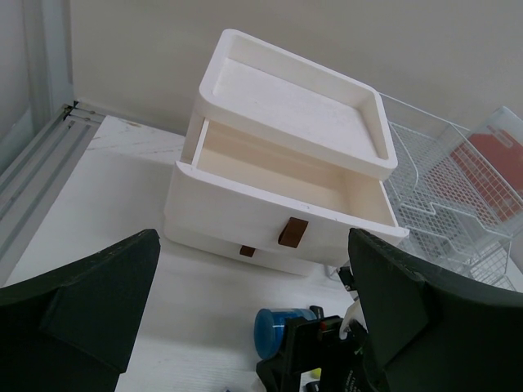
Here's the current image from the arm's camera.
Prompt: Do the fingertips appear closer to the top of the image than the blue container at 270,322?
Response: yes

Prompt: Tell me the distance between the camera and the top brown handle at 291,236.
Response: 0.336 m

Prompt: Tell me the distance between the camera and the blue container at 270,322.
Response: 0.414 m

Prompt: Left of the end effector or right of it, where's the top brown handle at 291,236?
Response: right

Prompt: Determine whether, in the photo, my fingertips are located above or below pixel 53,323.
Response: above

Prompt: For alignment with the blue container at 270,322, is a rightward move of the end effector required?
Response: yes

